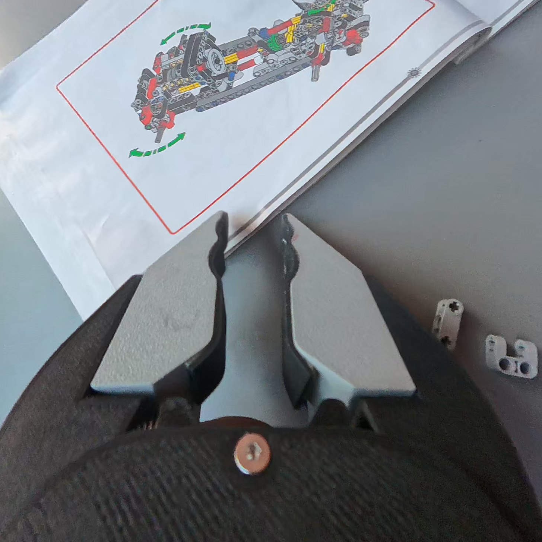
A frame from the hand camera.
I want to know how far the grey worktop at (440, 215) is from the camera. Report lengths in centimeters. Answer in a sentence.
The distance from the camera to the grey worktop at (440, 215) is 15.8 cm.
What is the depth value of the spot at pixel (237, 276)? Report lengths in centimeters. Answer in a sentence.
The depth of the spot at pixel (237, 276) is 15.9 cm.
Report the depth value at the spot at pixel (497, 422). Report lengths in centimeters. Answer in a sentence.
The camera sees the spot at pixel (497, 422) at a depth of 6.3 cm.
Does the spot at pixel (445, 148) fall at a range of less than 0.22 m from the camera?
yes
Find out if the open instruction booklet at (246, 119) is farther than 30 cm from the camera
no
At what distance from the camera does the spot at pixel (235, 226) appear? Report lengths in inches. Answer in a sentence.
The camera is separated from the spot at pixel (235, 226) by 5.9 in.
